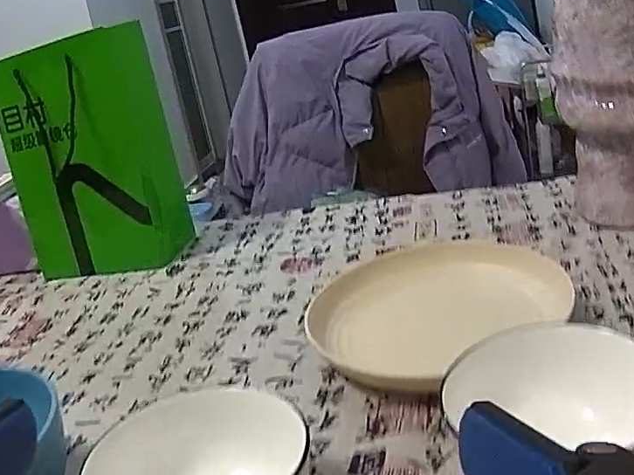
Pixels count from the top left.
**How wide should I open the fingers to get around the green bag (cm)? Digits only.**
19.5

**Distance of the green bag from the lens (cm)? Digits only.**
68.7

**I want to know how far the pink vase is from the camera. Answer in cm. Digits only.**
47.5

